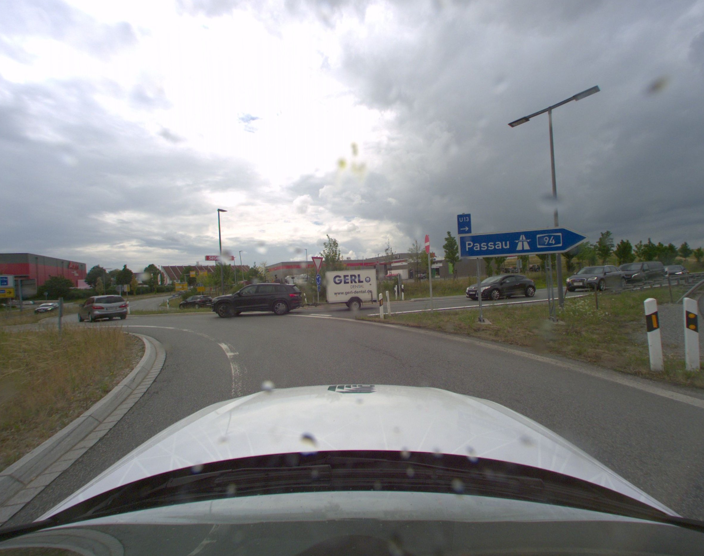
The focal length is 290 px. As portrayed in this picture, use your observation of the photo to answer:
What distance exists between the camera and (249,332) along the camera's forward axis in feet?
29.5

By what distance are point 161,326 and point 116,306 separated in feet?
27.1

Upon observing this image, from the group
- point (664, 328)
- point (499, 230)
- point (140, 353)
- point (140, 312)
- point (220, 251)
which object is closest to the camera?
point (140, 353)

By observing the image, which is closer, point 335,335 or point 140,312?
point 335,335

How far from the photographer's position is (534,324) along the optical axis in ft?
26.6

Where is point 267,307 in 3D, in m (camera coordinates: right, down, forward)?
(-4.25, 1.44, 14.39)

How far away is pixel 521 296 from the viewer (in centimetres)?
1770

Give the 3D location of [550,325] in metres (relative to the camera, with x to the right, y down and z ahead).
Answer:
(5.54, 1.31, 8.12)

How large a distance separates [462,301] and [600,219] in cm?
867

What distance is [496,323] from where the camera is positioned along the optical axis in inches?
339

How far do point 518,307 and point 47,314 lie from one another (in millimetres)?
45705

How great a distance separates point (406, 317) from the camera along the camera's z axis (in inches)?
406

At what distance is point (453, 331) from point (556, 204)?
6.19 metres

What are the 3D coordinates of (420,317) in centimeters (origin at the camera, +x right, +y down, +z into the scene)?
(249, 143, 1050)

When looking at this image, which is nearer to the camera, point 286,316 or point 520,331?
point 520,331

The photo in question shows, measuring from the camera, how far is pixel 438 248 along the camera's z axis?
9.45m

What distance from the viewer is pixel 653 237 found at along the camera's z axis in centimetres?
5978

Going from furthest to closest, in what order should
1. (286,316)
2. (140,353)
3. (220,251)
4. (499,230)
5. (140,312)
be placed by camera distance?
(140,312)
(220,251)
(286,316)
(499,230)
(140,353)

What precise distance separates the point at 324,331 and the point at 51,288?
87.7 metres

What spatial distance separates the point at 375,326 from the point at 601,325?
19.8ft

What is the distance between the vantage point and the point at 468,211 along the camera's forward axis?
9451mm

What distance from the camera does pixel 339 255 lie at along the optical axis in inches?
1319

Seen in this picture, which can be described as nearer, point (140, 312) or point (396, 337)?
point (396, 337)
